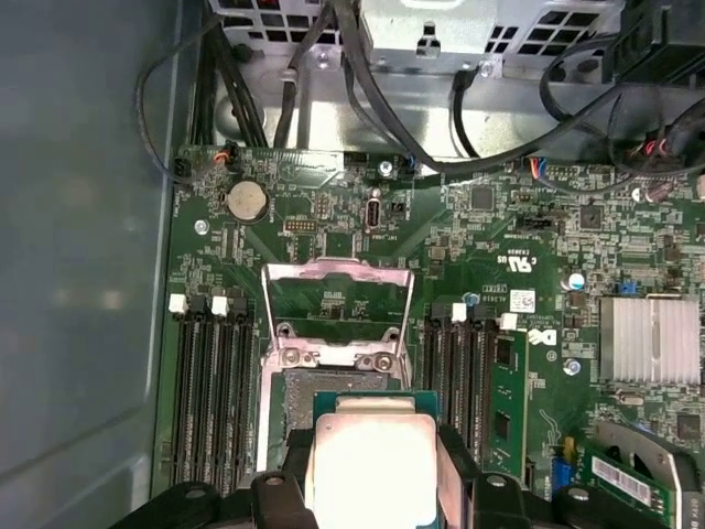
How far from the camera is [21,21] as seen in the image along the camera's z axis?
0.391ft

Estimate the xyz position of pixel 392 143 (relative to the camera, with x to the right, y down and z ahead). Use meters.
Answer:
(0.024, -0.070, 0.243)

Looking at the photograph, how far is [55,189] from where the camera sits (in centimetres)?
13.9

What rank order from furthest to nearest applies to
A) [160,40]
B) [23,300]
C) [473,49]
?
[160,40], [473,49], [23,300]

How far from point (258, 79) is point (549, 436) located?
25.1 cm

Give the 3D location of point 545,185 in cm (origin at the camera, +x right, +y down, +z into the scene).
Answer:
(10.4, -4.4, 23.1)

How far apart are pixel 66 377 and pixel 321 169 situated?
14.7cm

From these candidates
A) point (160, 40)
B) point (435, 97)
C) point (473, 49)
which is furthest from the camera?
point (435, 97)

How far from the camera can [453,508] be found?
118 millimetres

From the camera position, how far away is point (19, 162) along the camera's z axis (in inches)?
4.78

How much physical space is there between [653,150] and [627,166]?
1.6cm

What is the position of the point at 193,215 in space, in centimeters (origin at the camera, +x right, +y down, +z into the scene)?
(-8.2, -2.8, 22.9)

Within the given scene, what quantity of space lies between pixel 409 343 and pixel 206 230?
0.120 metres

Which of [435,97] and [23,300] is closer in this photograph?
[23,300]

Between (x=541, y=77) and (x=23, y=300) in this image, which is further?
(x=541, y=77)

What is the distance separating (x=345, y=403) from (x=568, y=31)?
0.698 ft

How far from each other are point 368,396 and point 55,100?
14.2cm

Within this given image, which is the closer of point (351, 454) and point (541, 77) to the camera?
point (351, 454)

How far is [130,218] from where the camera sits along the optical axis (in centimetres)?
19.1

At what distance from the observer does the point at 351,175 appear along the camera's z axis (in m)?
0.231

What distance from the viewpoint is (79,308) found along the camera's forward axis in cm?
15.8

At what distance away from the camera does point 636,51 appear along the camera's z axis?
16.9 cm

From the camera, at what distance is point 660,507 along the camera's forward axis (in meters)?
0.155
